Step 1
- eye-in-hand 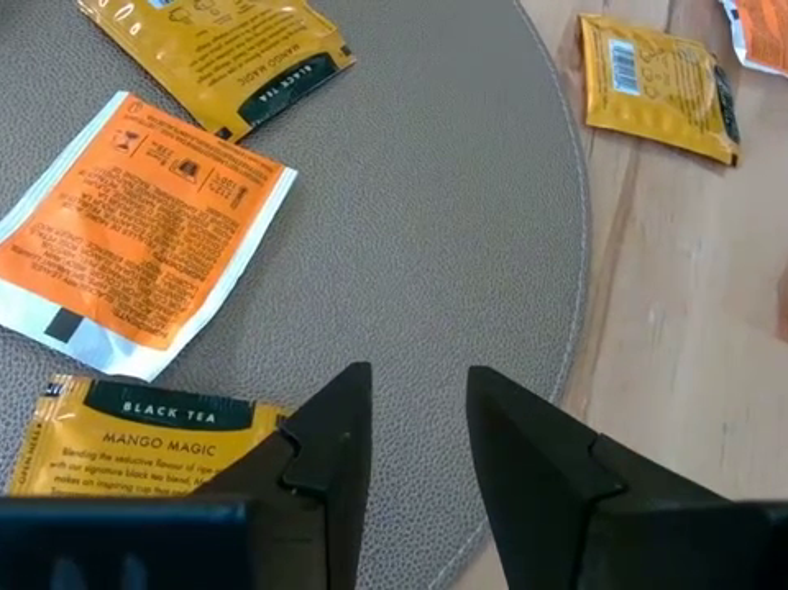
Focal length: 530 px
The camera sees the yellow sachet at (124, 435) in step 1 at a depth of 12 cm.
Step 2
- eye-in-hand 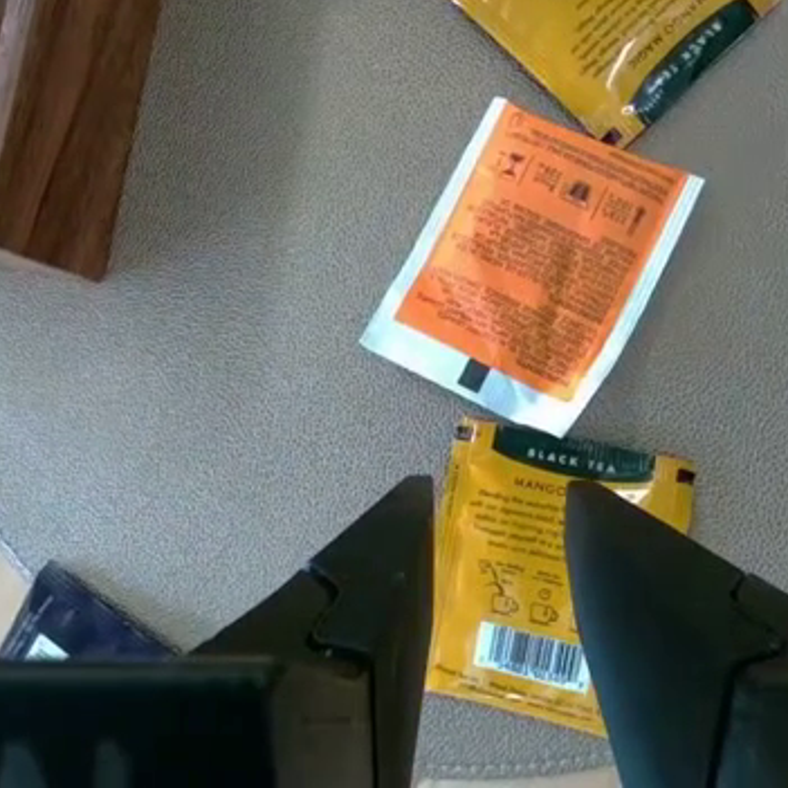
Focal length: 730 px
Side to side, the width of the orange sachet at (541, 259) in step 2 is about 7 cm.
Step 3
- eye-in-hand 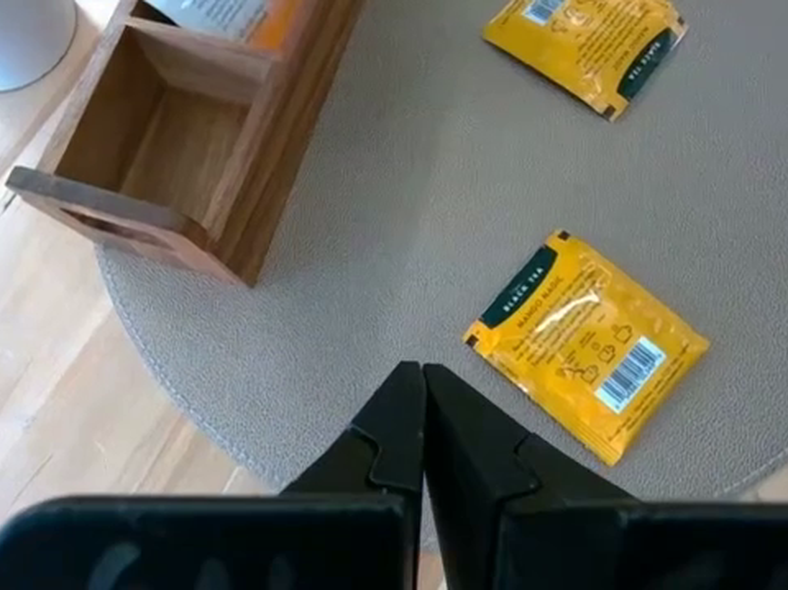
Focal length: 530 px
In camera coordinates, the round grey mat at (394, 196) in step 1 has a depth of 18 cm.
